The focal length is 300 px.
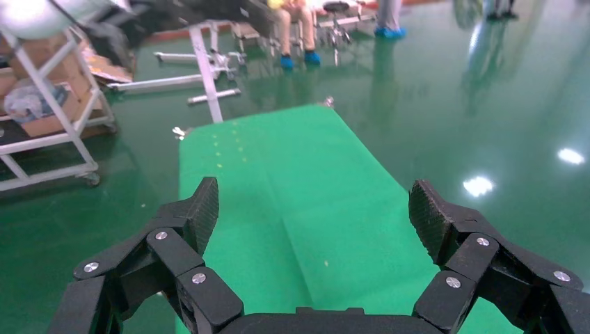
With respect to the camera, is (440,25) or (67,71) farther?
(440,25)

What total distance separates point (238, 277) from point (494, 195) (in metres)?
1.60

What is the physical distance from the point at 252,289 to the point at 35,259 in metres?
1.51

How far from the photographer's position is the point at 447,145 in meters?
2.05

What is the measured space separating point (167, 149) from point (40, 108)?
737 mm

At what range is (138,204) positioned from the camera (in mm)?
1731

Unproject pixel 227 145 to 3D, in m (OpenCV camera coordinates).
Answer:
(-0.240, -0.088, 1.052)

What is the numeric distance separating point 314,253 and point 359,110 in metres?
2.00

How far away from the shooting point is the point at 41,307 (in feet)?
4.26

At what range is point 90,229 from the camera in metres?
1.62

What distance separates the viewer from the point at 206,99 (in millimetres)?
2702

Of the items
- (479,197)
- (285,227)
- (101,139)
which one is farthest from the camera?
(101,139)

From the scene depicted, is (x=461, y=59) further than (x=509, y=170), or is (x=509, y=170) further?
(x=461, y=59)

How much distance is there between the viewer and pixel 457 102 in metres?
2.44

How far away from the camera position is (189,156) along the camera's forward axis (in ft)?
3.33

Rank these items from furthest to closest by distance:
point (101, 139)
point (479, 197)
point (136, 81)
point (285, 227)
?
point (136, 81) > point (101, 139) > point (479, 197) > point (285, 227)

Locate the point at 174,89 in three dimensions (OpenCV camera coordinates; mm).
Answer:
(-1191, -786, 2933)

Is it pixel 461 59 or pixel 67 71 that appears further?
pixel 461 59

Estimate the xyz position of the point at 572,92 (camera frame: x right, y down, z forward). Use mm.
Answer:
(2189, -621, 2385)

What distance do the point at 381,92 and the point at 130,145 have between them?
209.2cm

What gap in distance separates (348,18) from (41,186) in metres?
4.12

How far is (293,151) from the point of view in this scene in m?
0.98

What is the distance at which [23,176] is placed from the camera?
169.9 cm
